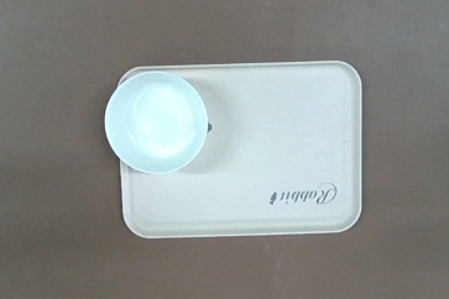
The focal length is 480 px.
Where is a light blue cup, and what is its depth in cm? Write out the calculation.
Location: (155, 114)
Edge pixels: (105, 122), (207, 122)
Span in the image = 207 - 105 = 102 px
Physical span ≈ 11.9 cm
Depth = focal length × physical span / span in the image = 480 × 11.9 / 102 = 56.0 cm
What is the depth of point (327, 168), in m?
0.61
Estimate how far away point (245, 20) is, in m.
0.60
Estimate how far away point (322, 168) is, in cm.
61.6
